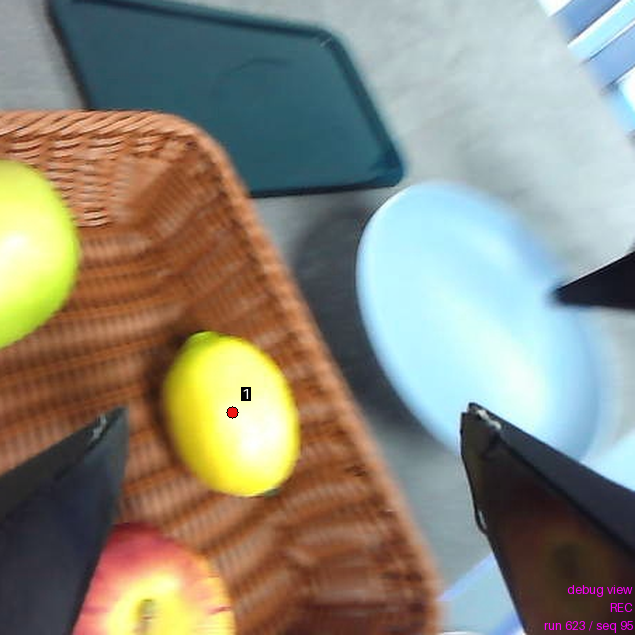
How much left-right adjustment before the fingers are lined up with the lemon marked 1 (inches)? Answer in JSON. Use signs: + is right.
{"right_in": -1.2}
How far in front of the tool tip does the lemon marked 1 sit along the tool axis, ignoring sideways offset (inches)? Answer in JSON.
{"result_in": 5.6}
